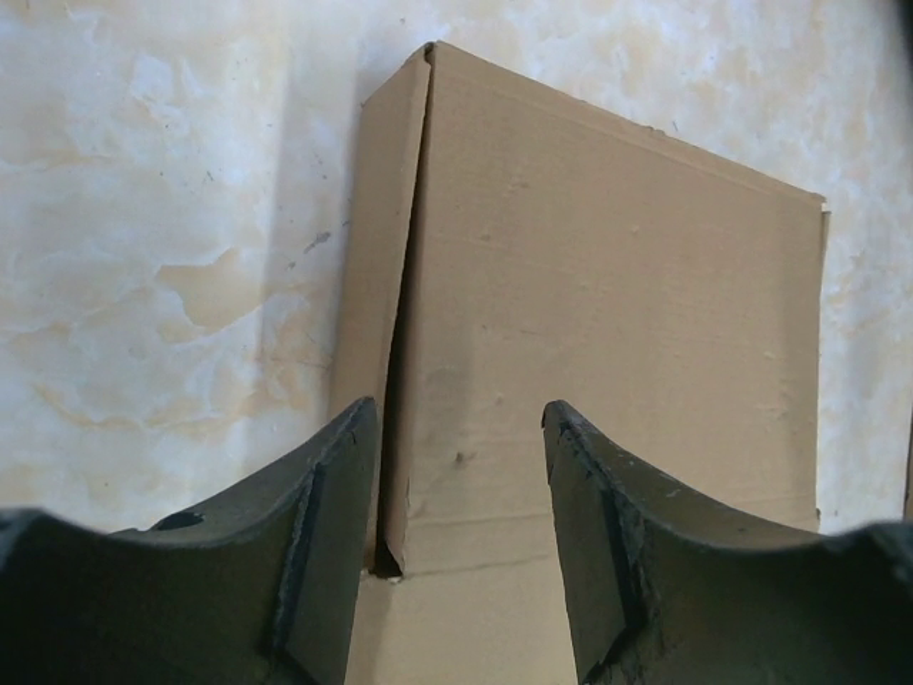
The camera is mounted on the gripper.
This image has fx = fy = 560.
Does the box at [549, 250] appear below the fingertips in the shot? No
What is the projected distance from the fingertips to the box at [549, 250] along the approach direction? 8.7 cm
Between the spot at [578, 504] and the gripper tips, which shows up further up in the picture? The gripper tips
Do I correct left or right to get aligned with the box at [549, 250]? Right
